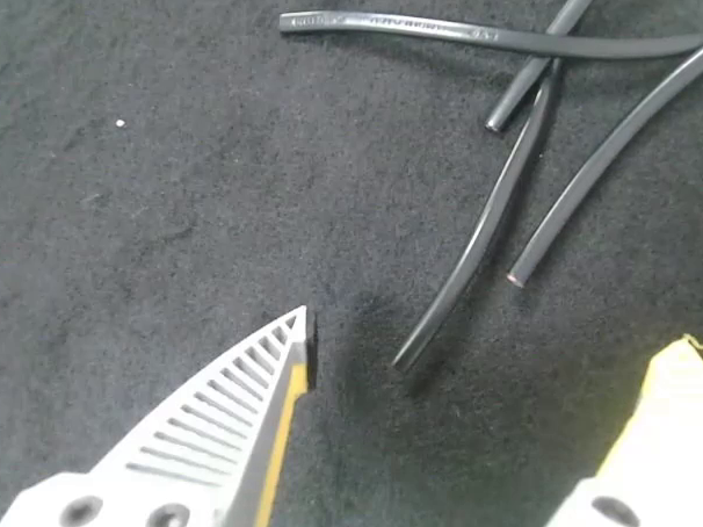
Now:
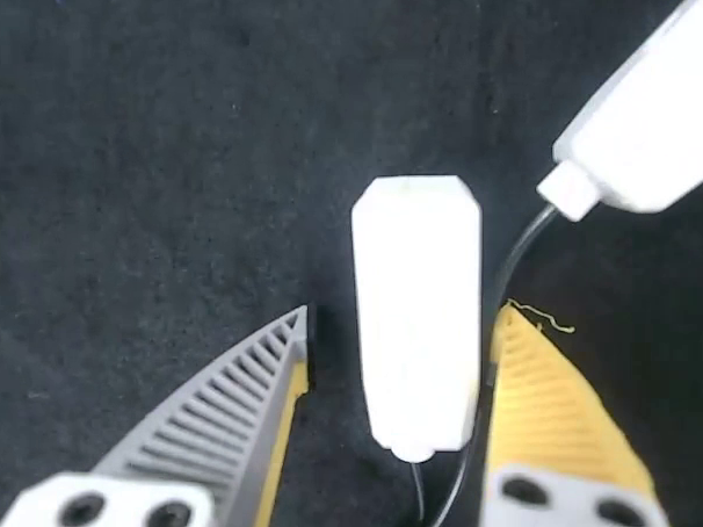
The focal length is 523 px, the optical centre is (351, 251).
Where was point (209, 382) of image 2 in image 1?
on the gripper
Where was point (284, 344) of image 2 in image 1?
on the gripper
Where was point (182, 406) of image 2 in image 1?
on the gripper
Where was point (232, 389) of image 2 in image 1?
on the gripper
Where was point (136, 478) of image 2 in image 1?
on the gripper
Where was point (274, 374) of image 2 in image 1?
on the gripper
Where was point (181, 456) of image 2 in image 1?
on the gripper
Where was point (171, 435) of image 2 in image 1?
on the gripper
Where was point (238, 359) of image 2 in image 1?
on the gripper
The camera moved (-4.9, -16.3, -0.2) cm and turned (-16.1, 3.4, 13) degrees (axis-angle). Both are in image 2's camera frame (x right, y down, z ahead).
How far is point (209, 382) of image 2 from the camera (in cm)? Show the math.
In image 1: it moves with the camera, so can't triangulate
Estimated depth ≈ 10.2 cm
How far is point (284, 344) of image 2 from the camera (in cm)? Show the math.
In image 1: it moves with the camera, so can't triangulate
Estimated depth ≈ 11.9 cm
